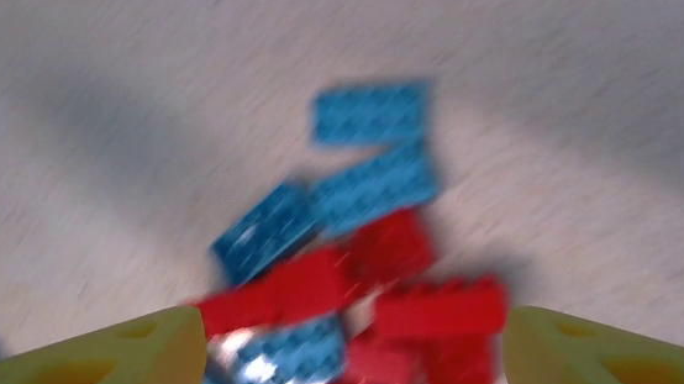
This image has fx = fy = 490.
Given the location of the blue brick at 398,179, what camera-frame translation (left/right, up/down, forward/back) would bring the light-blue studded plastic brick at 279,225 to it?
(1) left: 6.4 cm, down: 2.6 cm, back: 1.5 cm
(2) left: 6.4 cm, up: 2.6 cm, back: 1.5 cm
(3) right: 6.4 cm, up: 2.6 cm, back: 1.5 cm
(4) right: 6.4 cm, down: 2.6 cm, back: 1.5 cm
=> 3
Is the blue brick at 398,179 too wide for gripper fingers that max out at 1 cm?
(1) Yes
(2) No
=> 1
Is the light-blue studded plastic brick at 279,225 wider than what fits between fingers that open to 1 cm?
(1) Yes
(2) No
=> 1
